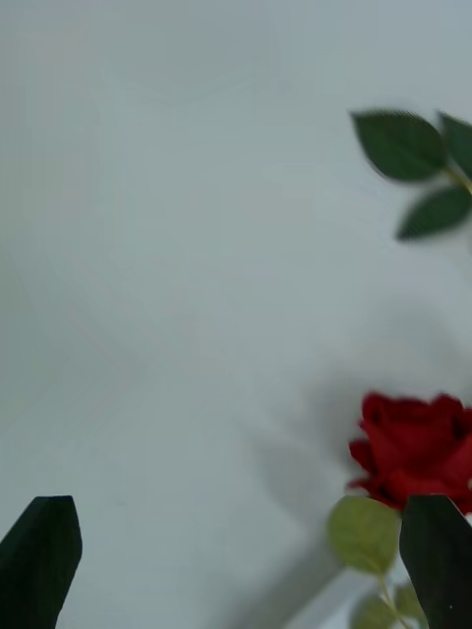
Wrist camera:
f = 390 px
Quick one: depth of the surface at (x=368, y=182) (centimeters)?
28.3 centimeters
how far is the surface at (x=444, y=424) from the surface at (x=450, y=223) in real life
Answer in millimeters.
141 millimeters
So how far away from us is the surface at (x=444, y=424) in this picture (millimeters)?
253 millimeters
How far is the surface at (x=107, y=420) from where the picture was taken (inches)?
12.1 inches
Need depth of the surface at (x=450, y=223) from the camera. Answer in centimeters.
27.6 centimeters
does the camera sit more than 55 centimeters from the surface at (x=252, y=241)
no
